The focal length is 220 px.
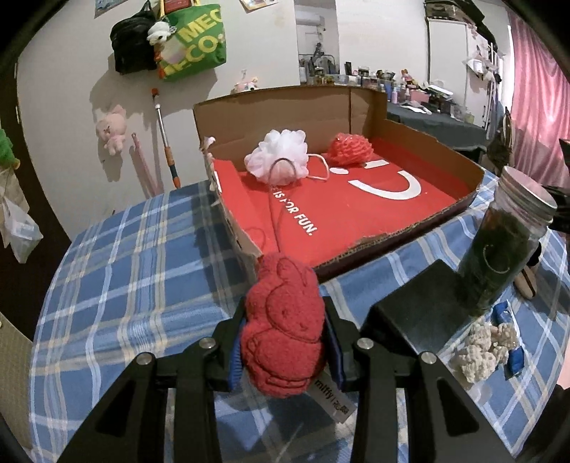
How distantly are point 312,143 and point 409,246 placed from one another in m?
0.27

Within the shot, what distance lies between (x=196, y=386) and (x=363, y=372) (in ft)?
0.19

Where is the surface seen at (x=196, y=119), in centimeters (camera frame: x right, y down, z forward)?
(-13.4, -19.1, 26.8)

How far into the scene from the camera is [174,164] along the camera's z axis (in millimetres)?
916

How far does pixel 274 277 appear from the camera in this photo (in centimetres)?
10.2

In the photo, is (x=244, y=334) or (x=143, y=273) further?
(x=143, y=273)

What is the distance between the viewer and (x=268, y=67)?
910 millimetres

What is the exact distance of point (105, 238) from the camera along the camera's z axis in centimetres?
26.8

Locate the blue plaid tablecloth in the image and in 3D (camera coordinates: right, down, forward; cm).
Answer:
[143, 271], at (-16.2, 2.7, 20.9)

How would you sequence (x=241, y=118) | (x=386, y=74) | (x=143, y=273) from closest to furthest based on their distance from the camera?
(x=143, y=273) < (x=241, y=118) < (x=386, y=74)

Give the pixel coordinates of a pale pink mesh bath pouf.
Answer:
(278, 157)

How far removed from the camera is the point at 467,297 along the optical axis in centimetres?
9.1

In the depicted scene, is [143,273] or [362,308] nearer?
[362,308]

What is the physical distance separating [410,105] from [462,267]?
54.16 inches

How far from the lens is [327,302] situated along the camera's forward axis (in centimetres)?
10.6

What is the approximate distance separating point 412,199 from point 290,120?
0.23m

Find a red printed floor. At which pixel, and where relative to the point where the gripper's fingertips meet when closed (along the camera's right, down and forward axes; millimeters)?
(380, 217), offset (113, -71, 112)

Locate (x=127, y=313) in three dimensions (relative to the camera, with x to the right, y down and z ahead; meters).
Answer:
(-0.156, 0.066, 0.167)

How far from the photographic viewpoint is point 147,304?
0.18m

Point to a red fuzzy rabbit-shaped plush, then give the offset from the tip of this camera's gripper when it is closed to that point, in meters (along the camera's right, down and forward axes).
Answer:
[283,328], offset (0.000, -0.002, -0.047)

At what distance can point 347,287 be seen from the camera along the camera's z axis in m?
0.17
